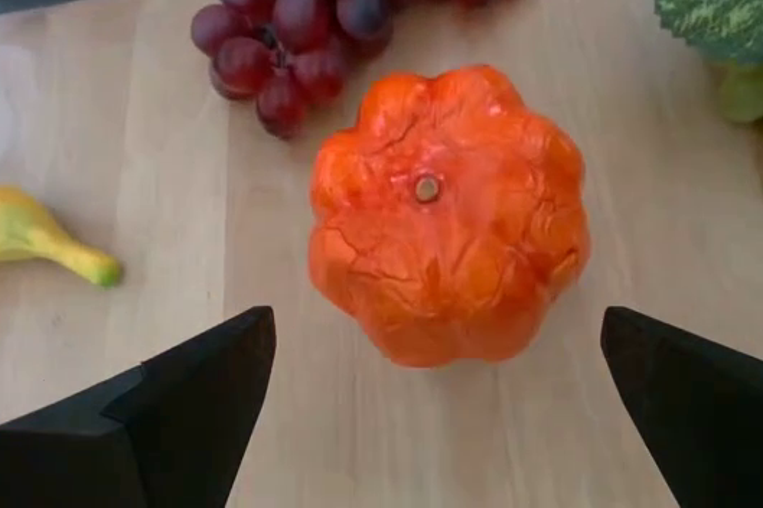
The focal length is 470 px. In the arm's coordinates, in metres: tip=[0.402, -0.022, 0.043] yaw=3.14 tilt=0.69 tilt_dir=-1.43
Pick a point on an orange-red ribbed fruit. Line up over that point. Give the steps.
Orange-red ribbed fruit: pixel (446, 211)
Spot straight below the gripper: (437, 334)
Error right in the image ≈ 0.003 m
Error up in the image ≈ 0.025 m
Image right, in the arm's axes = (cos(yaw), sin(yaw)) = (cos(3.14), sin(3.14)) = (-1.000, 0.002)
Image up, in the arm's axes = (-sin(yaw), cos(yaw)) = (-0.002, -1.000)
Move = error right × image right + error up × image up = 0.003 × (-1.000, 0.002) + 0.025 × (-0.002, -1.000) = (-0.003, -0.025) m
Target = tip + move = (0.402, -0.022) + (-0.003, -0.025) = (0.399, -0.047) m
Length of the move = √((-0.003)² + (-0.025)²) = 0.025 m
Lined up before moving (within 0.02 m)? 0.025 ≥ 0.02, so no
